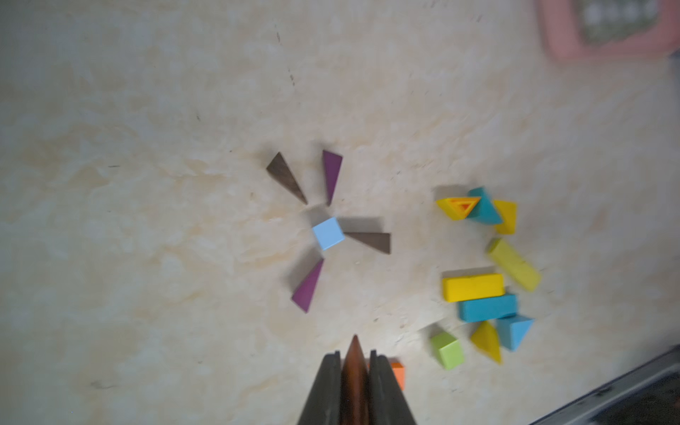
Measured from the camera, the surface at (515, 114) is 38.0 centimeters away.
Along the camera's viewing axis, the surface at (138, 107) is 27.7 centimeters out.
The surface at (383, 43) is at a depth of 34.1 centimeters.
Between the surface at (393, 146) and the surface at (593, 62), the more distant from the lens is the surface at (593, 62).
